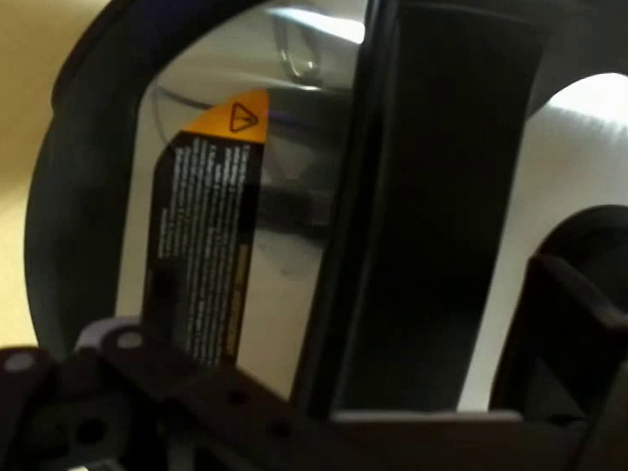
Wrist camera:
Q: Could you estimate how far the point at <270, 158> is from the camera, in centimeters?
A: Around 19.2 cm.
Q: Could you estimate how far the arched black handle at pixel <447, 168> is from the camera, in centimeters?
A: Roughly 18.1 cm from the viewpoint.
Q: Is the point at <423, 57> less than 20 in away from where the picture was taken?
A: Yep
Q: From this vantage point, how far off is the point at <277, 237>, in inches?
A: Close to 7.7 in.
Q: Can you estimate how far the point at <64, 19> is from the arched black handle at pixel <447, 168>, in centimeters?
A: 35.7 cm or so.
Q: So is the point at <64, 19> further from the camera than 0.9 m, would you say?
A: Nope
